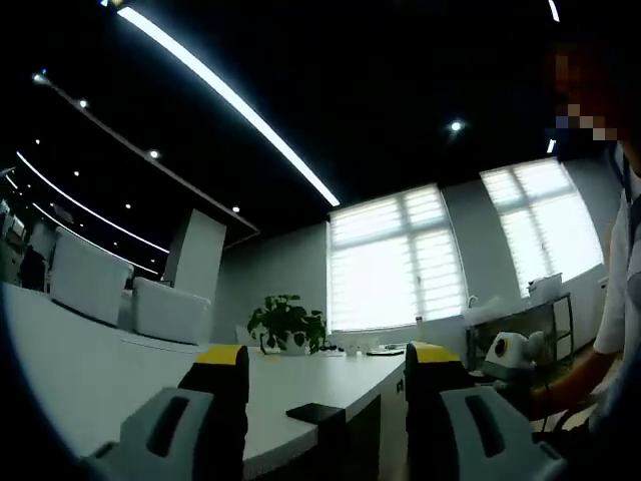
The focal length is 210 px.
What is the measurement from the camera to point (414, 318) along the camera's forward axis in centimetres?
214.7

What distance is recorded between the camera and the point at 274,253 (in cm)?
362.2

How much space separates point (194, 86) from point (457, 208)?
3.418m

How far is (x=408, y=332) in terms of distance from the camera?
6.811ft

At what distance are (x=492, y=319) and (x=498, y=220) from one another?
1346 mm

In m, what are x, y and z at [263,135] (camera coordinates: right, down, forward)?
(-0.644, -1.100, 1.886)

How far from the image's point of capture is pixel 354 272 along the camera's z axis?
2.780 m

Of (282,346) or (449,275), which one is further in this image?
(449,275)

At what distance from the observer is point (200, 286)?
104.80 inches

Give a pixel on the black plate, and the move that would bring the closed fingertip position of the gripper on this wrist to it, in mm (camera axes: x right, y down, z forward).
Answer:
[315,411], offset (-10, 135, 56)

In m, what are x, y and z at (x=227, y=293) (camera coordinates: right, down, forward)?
(-1.987, 0.983, 3.828)

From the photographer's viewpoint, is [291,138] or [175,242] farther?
[175,242]

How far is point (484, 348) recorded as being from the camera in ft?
4.370

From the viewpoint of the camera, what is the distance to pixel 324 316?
8.648 ft

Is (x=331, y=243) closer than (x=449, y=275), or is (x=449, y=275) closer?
(x=449, y=275)

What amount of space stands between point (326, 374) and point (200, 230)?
3213 millimetres

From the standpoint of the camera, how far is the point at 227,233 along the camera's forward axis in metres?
4.159

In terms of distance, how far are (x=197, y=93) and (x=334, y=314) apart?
315.6 centimetres
